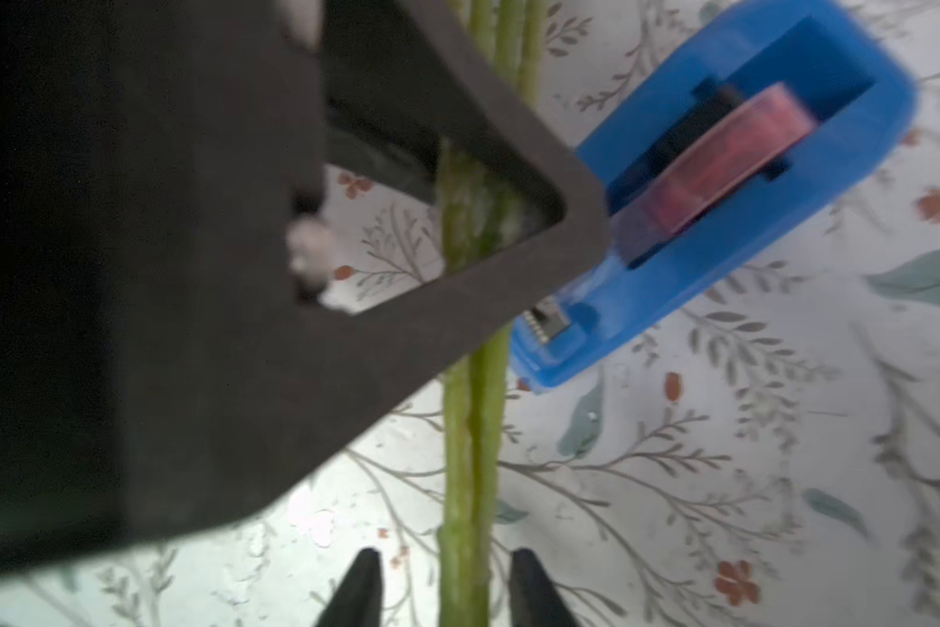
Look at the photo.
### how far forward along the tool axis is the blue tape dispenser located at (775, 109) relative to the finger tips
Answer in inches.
about 1.7 inches

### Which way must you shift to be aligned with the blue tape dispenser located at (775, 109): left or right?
right

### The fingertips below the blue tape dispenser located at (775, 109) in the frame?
yes

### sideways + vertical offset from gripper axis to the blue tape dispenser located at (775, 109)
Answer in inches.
right 3.0 inches, up 3.7 inches

